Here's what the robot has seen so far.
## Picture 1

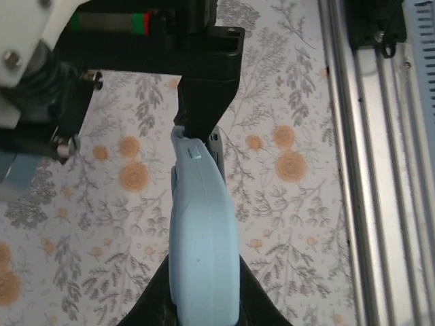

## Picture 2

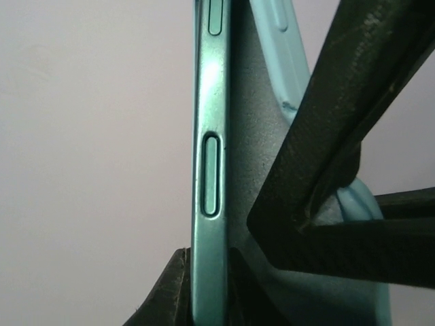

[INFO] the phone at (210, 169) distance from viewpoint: 7.2 cm
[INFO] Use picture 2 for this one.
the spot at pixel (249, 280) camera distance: 7.1 cm
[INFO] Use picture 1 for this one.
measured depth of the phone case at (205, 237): 6.4 cm
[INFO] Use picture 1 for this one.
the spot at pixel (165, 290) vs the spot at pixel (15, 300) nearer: The spot at pixel (165, 290)
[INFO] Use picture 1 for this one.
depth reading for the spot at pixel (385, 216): 37.7 cm
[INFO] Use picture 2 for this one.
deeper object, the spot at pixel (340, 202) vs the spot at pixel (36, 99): The spot at pixel (36, 99)
